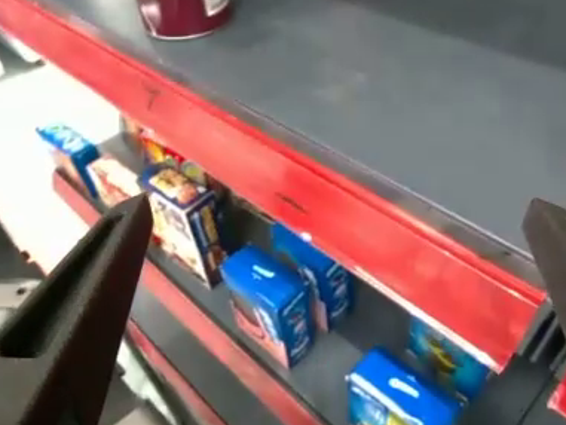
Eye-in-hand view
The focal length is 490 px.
closer to camera: the spot at pixel x=278, y=379 or the spot at pixel x=447, y=173? spot at pixel x=447, y=173
Does the camera see the spot at pixel x=256, y=352 from a shorter distance than the spot at pixel x=288, y=94? no
depth of the spot at pixel x=257, y=85
(Unit: cm) Round it. Number only. 29
Taking the spot at pixel x=153, y=107 as the reference, how far behind it is the spot at pixel x=333, y=274 in depth in cm? Round it. Number only. 22
How far is it from the spot at pixel x=278, y=379 over to the spot at pixel x=257, y=85 in cm? Round it. Number only. 38
Between the spot at pixel x=153, y=107 and the spot at pixel x=333, y=274, what's the distance in cm? Round it. Number only. 29
need distance the spot at pixel x=447, y=173 to the spot at pixel x=288, y=94
(Unit: cm) Round it. Number only. 11
